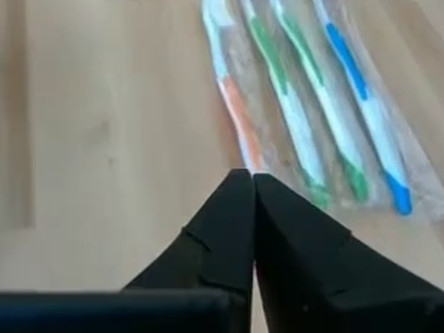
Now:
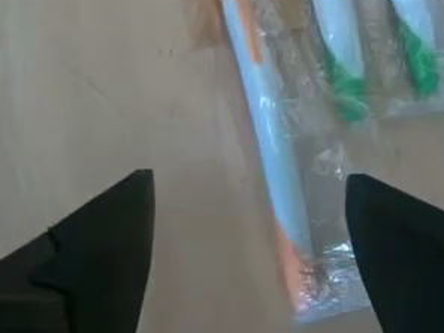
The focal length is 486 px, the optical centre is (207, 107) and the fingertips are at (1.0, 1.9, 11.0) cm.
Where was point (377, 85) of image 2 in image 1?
[333, 192]
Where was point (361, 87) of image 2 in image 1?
[325, 191]
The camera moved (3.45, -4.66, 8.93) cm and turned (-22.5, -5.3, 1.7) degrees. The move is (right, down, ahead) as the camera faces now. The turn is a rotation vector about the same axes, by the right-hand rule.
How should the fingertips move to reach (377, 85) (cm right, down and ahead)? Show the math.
Same point in image 1: (333, 192)
Lens distortion: small
With the camera's turn undone = (333, 192) rotated by (22.5, 5.3, -1.7) degrees = (384, -7)
Shift in y = -7 − 85 = -92 px
Pixels from centre = -7 − 107 = -114 px
Depth = (focal length × move down − pixels from centre × move ahead) ÷ shift = (486 × (-4.66) − (-114) × 8.93) ÷ (-92) = (-2264.76 − (-1018.02)) ÷ (-92) = -1246.74 ÷ (-92) = 13.6 cm
Right of the camera = (x − centre x) × depth ÷ focal length = (377 − 207) × 13.6 ÷ 486 = 4.8 cm
Down from the camera = (y − centre y) × depth ÷ focal length = (85 − 107) × 13.6 ÷ 486 = -0.6 cm
Offset = (right, down, depth) − fingertips = (4.8, -0.6, 13.6) − (1.0, 1.9, 11.0) = (3.8, -2.5, 2.6) cm
Between the fingers? no
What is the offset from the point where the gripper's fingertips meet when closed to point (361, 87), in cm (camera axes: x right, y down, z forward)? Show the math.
Same point in image 1: (325, 191)
Lens distortion: small
With the camera's turn undone = (325, 191) rotated by (22.5, 5.3, -1.7) degrees = (376, -7)
Shift in y = -7 − 87 = -94 px
Pixels from centre = -7 − 107 = -114 px
Depth = (focal length × move down − pixels from centre × move ahead) ÷ shift = (486 × (-4.66) − (-114) × 8.93) ÷ (-94) = (-2264.76 − (-1018.02)) ÷ (-94) = -1246.74 ÷ (-94) = 13.3 cm
Right of the camera = (x − centre x) × depth ÷ focal length = (361 − 207) × 13.3 ÷ 486 = 4.2 cm
Down from the camera = (y − centre y) × depth ÷ focal length = (87 − 107) × 13.3 ÷ 486 = -0.5 cm
Offset = (right, down, depth) − fingertips = (4.2, -0.5, 13.3) − (1.0, 1.9, 11.0) = (3.2, -2.4, 2.3) cm
Between the fingers? no
